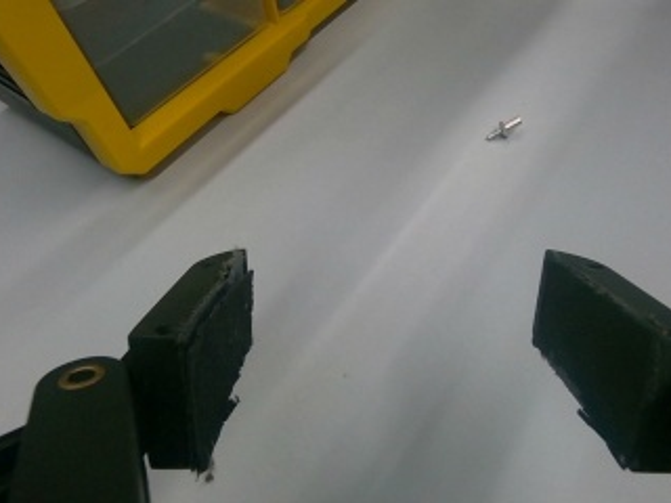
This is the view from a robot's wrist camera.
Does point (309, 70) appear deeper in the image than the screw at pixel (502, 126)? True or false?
True
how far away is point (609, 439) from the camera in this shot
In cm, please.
Roughly 7.7 centimeters
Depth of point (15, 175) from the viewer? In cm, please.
Roughly 27.7 centimeters
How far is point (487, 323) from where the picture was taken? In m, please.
Roughly 0.191 meters
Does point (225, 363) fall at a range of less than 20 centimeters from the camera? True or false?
True
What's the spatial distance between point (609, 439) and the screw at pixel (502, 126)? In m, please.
Roughly 0.206 meters
